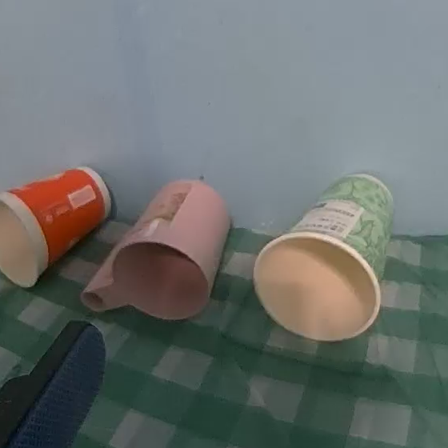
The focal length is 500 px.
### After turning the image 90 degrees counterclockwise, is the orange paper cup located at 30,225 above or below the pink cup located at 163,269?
Below.

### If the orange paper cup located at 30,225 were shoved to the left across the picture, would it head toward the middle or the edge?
The edge.

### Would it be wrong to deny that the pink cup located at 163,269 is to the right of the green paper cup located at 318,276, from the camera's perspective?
No.

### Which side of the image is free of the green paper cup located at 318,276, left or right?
Left.

